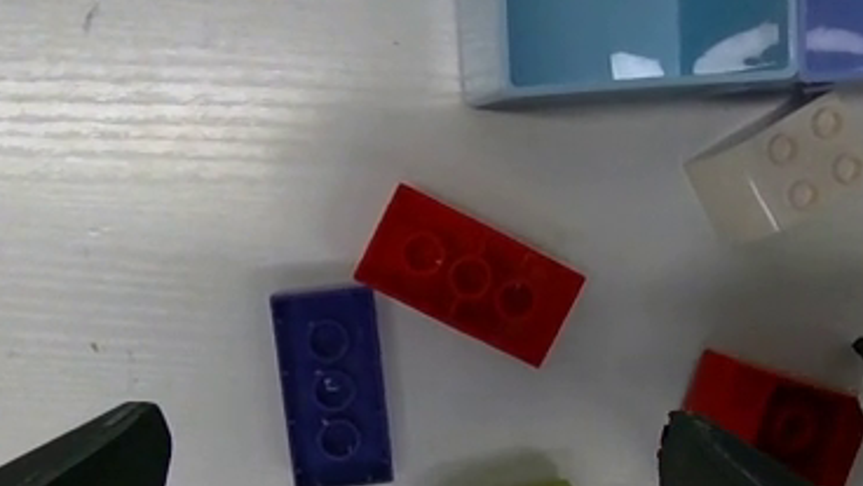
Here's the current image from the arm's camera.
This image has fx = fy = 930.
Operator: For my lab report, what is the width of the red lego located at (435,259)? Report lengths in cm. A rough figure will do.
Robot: 3 cm.
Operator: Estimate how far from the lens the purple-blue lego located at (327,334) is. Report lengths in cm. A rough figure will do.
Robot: 28 cm.
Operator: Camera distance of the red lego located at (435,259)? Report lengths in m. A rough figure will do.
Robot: 0.27 m.
